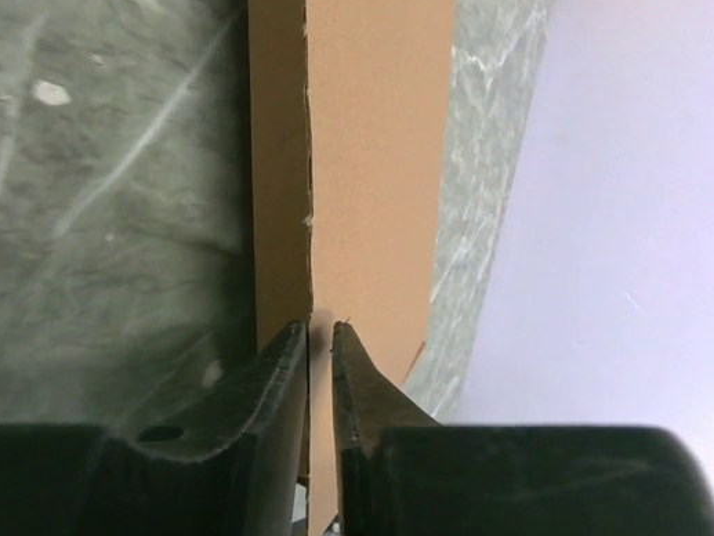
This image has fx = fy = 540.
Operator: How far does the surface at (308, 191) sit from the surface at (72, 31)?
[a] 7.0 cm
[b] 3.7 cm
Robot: a
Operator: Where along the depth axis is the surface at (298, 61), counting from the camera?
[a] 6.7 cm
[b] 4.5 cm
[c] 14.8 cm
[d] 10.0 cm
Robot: c
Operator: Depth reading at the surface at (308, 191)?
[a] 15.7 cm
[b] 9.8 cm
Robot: a
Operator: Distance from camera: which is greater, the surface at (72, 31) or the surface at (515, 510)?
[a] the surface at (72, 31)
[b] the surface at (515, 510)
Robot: a
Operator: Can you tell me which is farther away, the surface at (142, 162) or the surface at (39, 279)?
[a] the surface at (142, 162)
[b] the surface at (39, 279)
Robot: a
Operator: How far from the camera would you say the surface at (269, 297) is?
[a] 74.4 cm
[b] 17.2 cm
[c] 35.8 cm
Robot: b
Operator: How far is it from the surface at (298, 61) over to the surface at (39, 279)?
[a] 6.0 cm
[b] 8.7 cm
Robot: b
